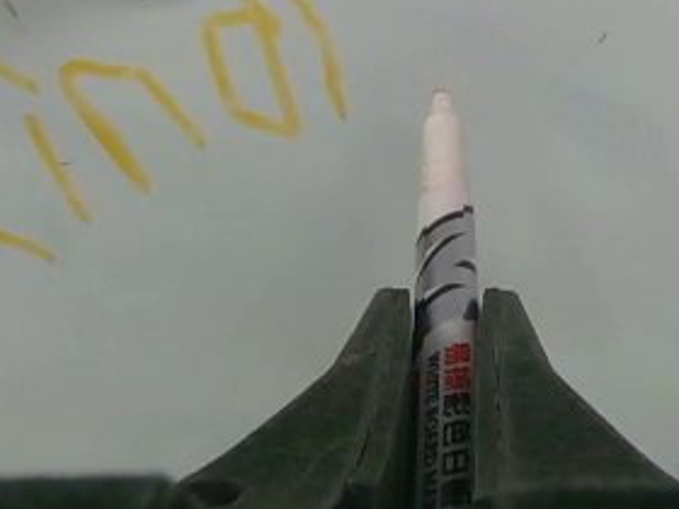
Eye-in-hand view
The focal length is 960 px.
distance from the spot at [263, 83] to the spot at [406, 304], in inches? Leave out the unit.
4.1
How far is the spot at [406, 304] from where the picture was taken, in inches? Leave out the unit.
5.5
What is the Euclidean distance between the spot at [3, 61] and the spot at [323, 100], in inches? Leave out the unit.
2.9
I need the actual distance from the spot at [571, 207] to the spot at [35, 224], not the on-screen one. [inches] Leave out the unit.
5.4
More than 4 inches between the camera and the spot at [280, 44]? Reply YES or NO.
YES
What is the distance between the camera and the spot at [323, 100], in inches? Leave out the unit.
9.0
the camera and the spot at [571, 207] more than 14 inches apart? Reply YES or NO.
NO
